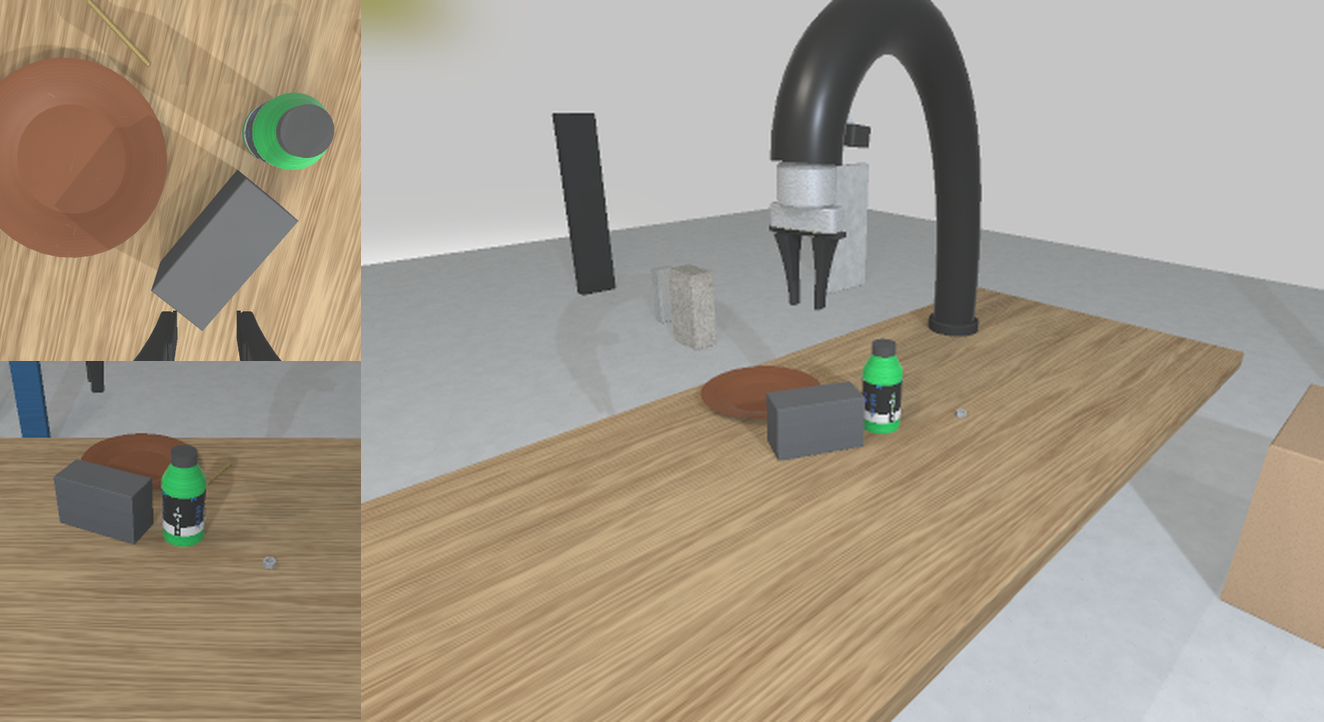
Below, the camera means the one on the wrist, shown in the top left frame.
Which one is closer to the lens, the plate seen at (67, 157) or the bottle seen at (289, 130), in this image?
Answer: bottle
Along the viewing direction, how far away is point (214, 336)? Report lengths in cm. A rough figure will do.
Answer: 35
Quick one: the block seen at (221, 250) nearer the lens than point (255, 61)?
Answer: yes
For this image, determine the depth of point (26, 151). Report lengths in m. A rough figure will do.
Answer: 0.33
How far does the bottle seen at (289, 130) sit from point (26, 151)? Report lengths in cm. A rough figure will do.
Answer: 23
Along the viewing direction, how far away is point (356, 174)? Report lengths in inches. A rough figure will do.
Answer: 13
